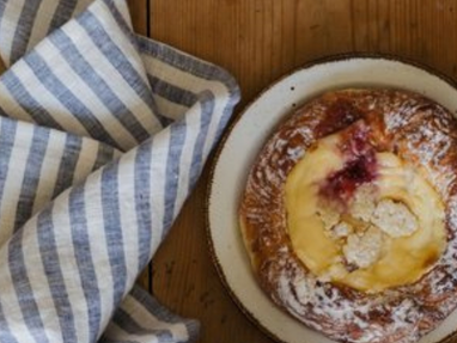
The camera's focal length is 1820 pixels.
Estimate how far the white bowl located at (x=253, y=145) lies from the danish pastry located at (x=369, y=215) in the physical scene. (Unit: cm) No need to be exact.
8
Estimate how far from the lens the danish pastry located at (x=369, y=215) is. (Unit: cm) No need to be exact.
97
